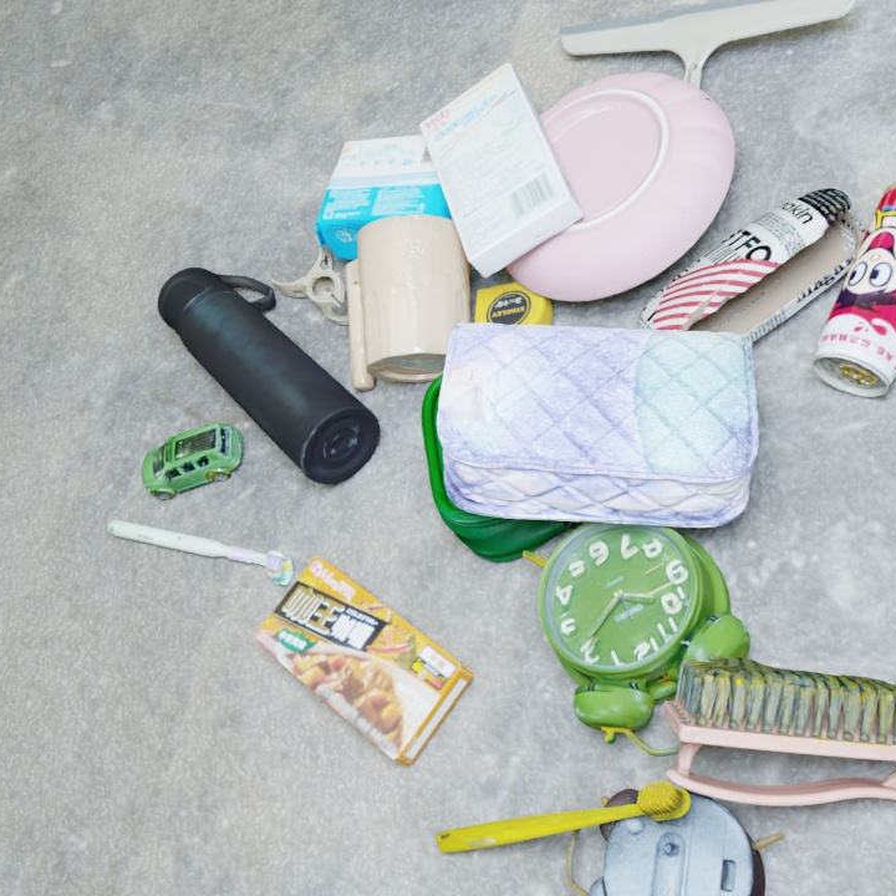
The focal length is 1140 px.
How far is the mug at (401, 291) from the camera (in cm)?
85.9
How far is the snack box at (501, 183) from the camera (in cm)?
82.7
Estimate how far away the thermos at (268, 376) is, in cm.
90.8
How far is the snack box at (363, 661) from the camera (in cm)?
78.0
